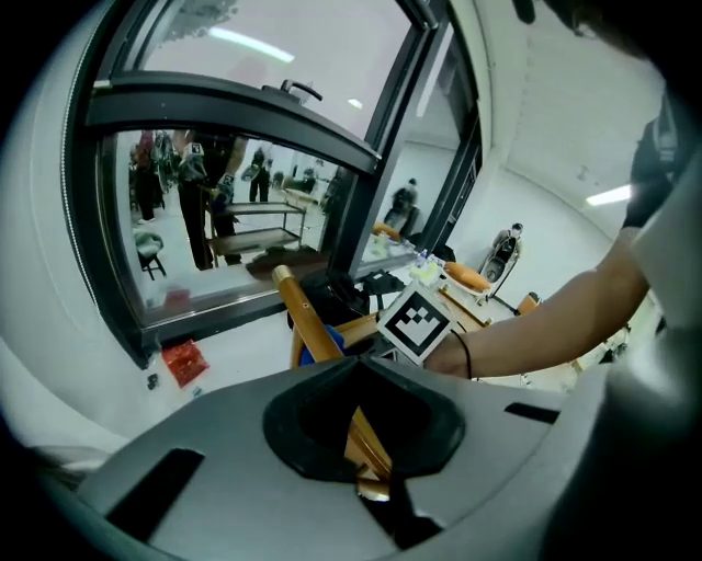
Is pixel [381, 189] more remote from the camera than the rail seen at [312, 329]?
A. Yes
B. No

A

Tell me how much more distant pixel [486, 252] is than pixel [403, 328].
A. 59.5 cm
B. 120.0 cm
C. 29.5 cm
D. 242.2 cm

D

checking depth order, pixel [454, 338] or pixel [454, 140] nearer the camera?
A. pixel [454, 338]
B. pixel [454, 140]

A

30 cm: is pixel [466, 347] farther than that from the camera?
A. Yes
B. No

B

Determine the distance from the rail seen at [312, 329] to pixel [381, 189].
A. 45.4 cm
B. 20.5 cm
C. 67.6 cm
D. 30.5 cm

C

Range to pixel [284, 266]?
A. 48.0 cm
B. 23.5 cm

B

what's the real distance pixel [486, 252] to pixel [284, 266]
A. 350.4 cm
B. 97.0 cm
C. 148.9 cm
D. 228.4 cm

A

